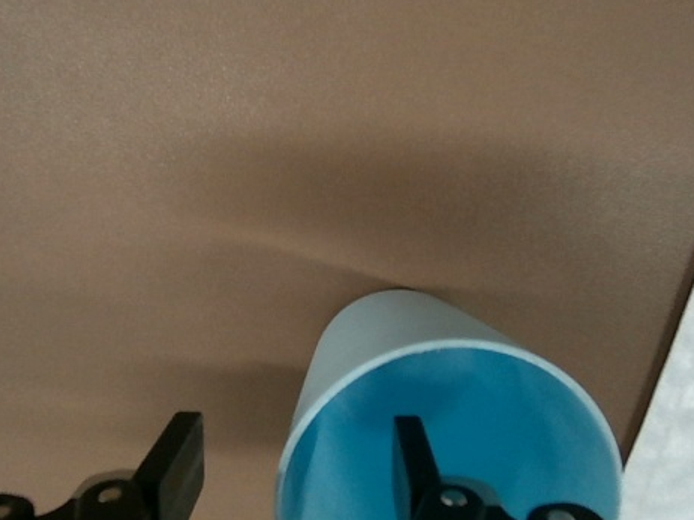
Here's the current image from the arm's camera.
Guess how far the small light-blue handleless cup at (x=448, y=450) is from the lens. Roughly is fine. Its depth is about 8 inches.
What distance is point (x=538, y=92) from the camera at? Roughly is fine. Roughly 8 inches.
What's the depth of point (x=588, y=21) in this frame? Roughly is fine. I'd estimate 7 inches.
what depth is point (x=315, y=59) at
Roughly is fine. Point (x=315, y=59) sits about 7 inches away.
Need depth of point (x=24, y=48) from the camera. Roughly is fine. It's 7 inches away.
how far away is point (x=379, y=447) from the camera in this shot
Roughly is fine. Maybe 8 inches.
Along the viewing direction, how far away is point (x=583, y=176)? Roughly is fine. Looks like 8 inches.
